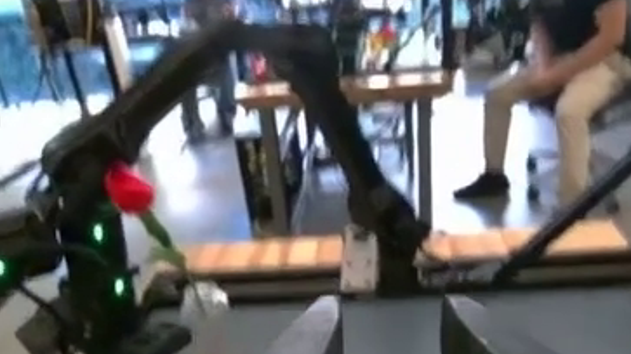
- How much farther off is point (299, 276) than point (160, 82)? Reply in plain English.
- My estimate is 32 cm.
- For this image, is the camera closer to point (334, 217) or not, when compared with point (543, 254)? (yes/no)
- no
- Is the gap between the camera and point (192, 242) smaller than 180 cm? (yes/no)
- no
- How much distance separates the camera from point (91, 177)? Reply in plain English.
- Roughly 49 cm from the viewpoint.
- Give the depth of point (287, 61) relative to the camera. Reply in plain English.
- Its depth is about 59 cm.
- Compute the norm of the vector from point (543, 254) to point (299, 276). Reply in plain English.
- The distance is about 37 cm.
